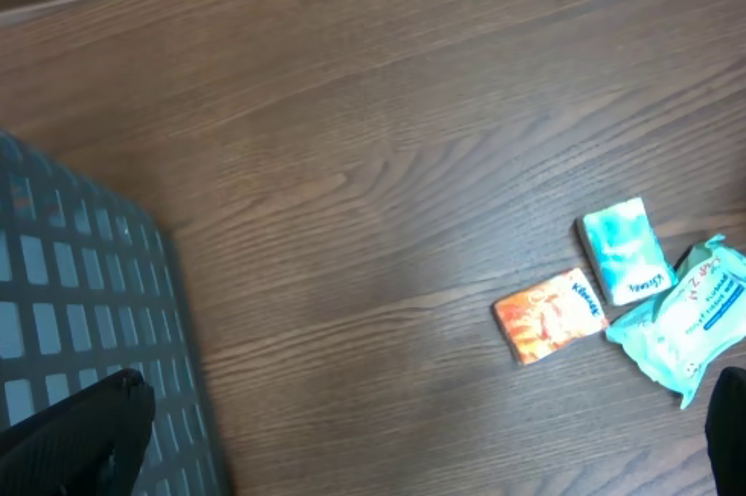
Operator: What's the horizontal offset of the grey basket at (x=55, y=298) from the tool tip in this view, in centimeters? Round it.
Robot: Left by 19 cm.
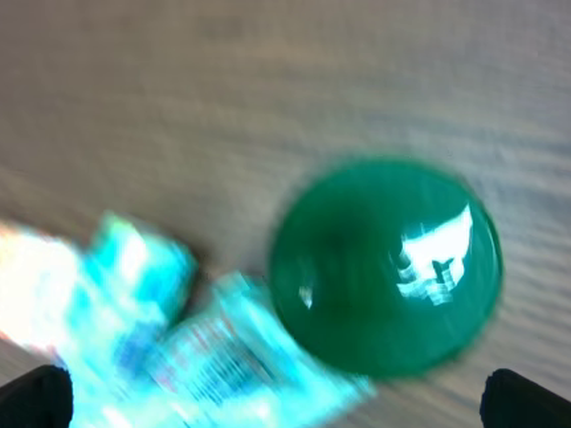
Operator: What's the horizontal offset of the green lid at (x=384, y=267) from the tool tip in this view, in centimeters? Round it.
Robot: Right by 3 cm.
